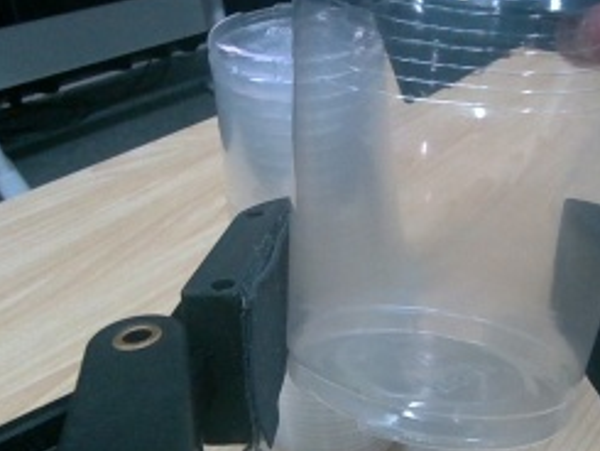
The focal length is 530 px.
Estimate the distance between the camera and pixel (505, 329). Reply in plain English.
As far as I can tell, pixel (505, 329) is 0.078 m from the camera.
Roughly how far is pixel (476, 89) from pixel (361, 84) in the actual scene? Reply in plain English.
The distance of pixel (476, 89) from pixel (361, 84) is about 0.016 m.
What's the range from the camera to pixel (361, 84)? Reply in plain English.
In this image, the depth of pixel (361, 84) is roughly 0.073 m.
What distance is there between pixel (491, 194) and pixel (505, 329)? Reply in plain English.
Between pixel (491, 194) and pixel (505, 329), the distance is 0.022 m.
